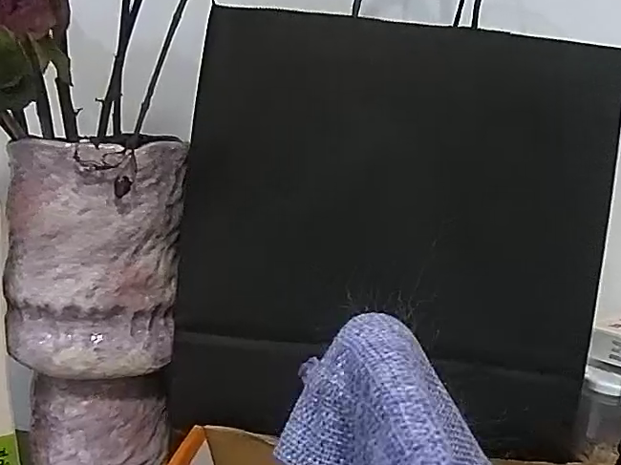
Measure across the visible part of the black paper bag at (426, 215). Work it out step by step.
Actual size ≈ 24.9 cm
Edges: (185, 190), (606, 234)
Size in the image = √((606 - 185)² + (234 - 190)²) = 423 px
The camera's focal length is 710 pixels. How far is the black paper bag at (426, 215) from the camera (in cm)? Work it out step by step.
Distance = focal length × actual size / size in the image = 710 × 24.9 / 423 = 41.8 cm
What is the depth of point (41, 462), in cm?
44.7
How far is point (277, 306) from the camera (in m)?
0.420
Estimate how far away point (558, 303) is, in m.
0.413
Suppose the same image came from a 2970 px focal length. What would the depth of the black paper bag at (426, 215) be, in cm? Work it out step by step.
Distance = focal length × actual size / size in the image = 2970 × 24.9 / 423 = 174.8 cm
